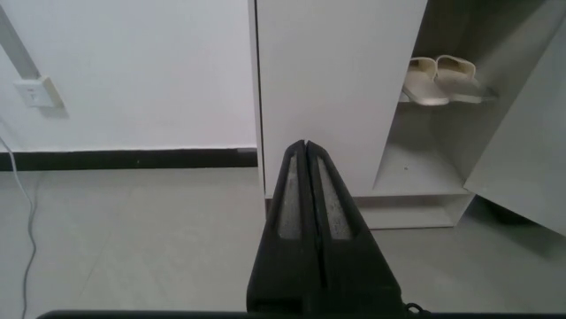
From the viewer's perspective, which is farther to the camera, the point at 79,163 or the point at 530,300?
the point at 79,163

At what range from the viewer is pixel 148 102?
714 millimetres

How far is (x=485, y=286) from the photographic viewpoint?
599 millimetres

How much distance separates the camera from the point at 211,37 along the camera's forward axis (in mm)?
623

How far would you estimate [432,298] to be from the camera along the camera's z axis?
0.58 metres

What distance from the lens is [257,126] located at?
1.514 feet

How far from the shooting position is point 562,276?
618mm

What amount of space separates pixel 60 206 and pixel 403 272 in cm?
85.3

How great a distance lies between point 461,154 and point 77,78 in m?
0.89

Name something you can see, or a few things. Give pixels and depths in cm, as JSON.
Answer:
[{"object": "pale slippers", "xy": [439, 79], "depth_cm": 55.3}]

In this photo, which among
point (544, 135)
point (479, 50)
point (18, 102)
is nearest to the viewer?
point (544, 135)

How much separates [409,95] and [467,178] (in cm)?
22.8

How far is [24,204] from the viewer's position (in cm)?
75.7

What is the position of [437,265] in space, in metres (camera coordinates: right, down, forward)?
(0.346, 0.226, 0.633)

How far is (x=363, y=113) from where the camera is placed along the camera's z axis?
1.530 feet

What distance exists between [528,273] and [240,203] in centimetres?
66.8

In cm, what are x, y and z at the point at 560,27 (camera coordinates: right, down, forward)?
(39.2, -18.7, 40.3)
